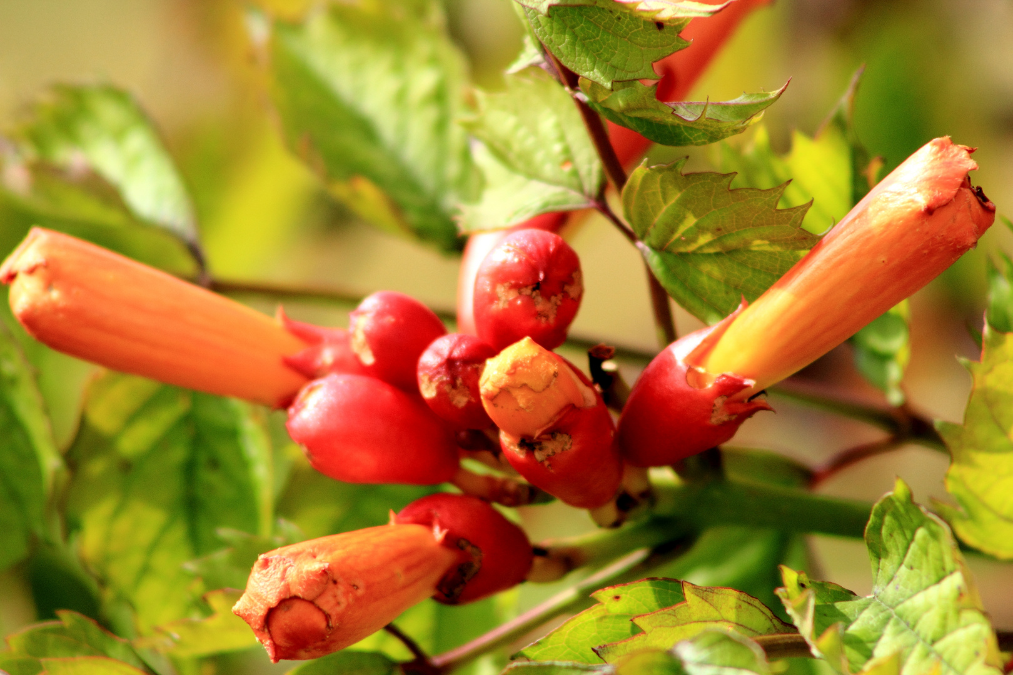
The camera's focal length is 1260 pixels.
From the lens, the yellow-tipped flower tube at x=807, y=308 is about thirteen centimetres away.
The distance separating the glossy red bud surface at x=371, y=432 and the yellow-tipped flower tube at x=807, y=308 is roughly five centimetres.
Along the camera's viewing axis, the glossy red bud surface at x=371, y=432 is fifteen centimetres out.
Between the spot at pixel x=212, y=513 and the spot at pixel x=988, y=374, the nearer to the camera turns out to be the spot at pixel x=988, y=374.
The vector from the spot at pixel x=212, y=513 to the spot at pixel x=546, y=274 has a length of nine centimetres.
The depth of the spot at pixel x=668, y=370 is fourteen centimetres.
